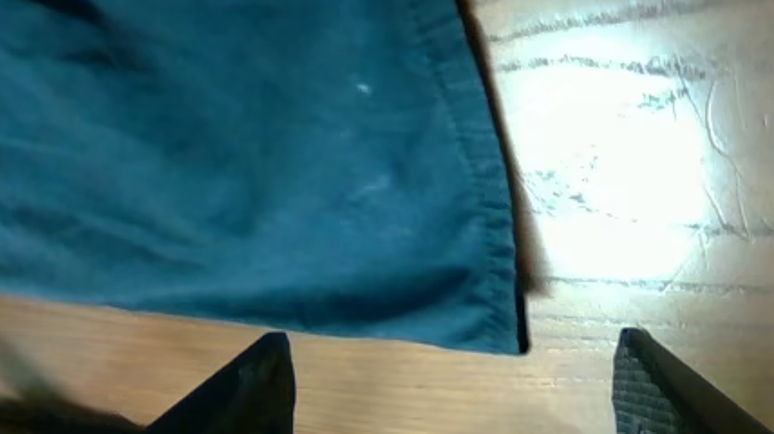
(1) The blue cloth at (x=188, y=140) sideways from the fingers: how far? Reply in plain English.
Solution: For the blue cloth: 10.5 centimeters left.
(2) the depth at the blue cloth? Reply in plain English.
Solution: Close to 23.4 centimeters.
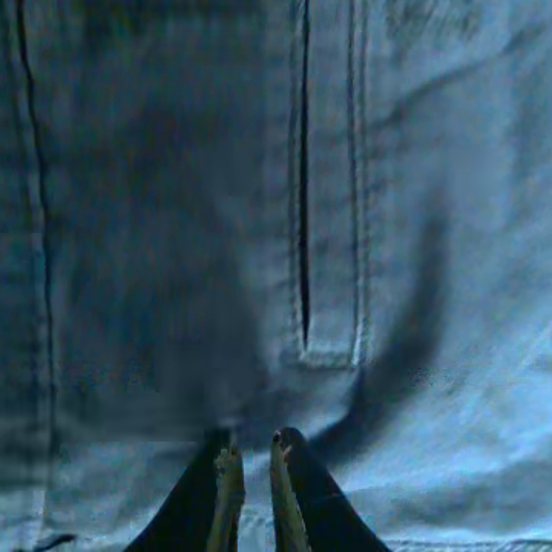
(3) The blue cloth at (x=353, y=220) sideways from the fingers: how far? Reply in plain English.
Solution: For the blue cloth: 2.1 centimeters right.
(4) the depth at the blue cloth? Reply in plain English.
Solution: Close to 10.3 centimeters.
